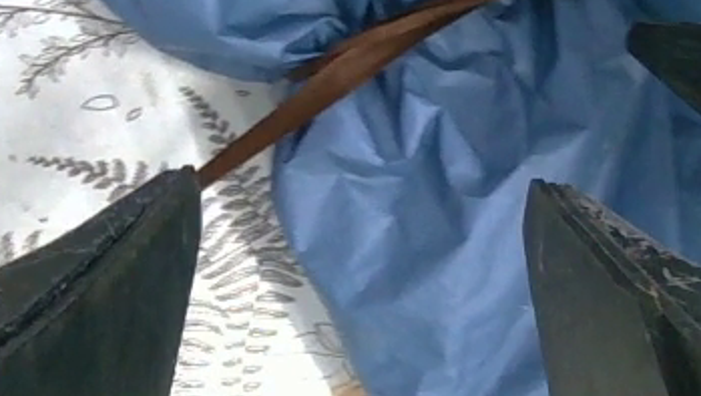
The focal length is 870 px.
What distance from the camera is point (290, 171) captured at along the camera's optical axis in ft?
0.69

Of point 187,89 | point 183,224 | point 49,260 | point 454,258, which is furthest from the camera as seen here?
point 187,89

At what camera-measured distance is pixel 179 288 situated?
139mm

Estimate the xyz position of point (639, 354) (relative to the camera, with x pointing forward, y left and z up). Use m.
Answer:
(0.089, -0.029, -0.016)

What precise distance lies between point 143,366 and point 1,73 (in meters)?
0.13

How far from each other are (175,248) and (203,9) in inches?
2.81

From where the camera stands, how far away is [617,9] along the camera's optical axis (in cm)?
21.3

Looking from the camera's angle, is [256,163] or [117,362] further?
[256,163]

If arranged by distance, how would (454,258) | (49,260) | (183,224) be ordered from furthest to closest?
(454,258) > (183,224) > (49,260)

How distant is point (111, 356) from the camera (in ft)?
0.34

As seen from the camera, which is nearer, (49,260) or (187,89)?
(49,260)

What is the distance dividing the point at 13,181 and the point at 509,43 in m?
0.13

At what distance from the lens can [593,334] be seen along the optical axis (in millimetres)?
107

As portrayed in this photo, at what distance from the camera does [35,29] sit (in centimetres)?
22.0

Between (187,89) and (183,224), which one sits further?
(187,89)

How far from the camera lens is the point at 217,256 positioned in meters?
0.25

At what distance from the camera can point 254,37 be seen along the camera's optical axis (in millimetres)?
193

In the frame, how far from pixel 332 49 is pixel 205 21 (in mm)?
31

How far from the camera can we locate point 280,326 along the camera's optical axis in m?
0.26

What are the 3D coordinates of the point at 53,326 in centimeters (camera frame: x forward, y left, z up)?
(8.6, 2.9, -1.2)

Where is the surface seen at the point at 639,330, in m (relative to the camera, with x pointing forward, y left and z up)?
(0.089, -0.029, -0.013)

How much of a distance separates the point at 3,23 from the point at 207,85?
2.17 inches

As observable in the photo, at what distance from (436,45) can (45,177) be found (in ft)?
0.35
